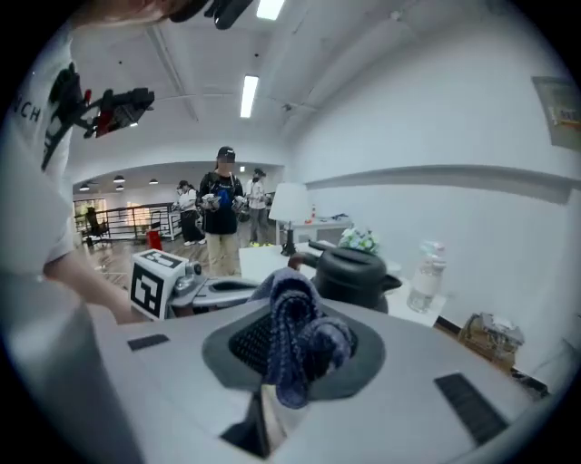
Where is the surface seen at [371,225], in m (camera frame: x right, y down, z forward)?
(1.059, -0.065, 1.739)

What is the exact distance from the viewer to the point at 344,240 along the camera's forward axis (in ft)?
1.934

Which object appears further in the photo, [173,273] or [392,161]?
[392,161]

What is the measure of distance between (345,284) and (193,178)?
202.36 inches

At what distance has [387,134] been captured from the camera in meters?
1.239

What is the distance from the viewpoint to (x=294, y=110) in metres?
2.422

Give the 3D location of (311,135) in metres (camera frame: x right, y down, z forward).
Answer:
(0.391, -2.163, 2.754)

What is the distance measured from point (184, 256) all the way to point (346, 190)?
10.684 ft

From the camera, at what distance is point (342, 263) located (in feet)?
0.495

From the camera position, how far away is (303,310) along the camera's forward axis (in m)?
0.076

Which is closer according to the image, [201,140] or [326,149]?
[326,149]

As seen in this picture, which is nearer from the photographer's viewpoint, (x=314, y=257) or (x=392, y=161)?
(x=314, y=257)

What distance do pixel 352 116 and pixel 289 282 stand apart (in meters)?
2.523

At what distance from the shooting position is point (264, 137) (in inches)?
139.45

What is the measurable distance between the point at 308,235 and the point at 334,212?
1045mm

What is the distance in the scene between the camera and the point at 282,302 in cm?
7.3

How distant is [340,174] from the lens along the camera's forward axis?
2.104m

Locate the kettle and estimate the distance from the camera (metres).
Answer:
[349,269], 0.141 metres

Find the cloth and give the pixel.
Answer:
[295,333]
